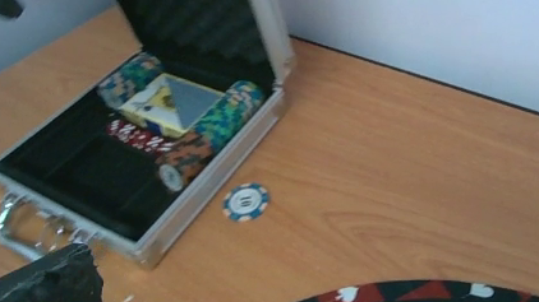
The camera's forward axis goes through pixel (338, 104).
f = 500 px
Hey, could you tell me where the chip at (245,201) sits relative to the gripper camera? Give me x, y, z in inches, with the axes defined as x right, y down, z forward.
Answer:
(-3.2, 3.4, 17.2)
